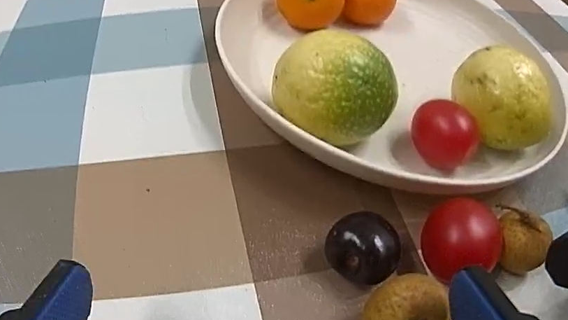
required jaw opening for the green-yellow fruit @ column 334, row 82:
6.0 cm
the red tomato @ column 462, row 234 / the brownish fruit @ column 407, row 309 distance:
4.5 cm
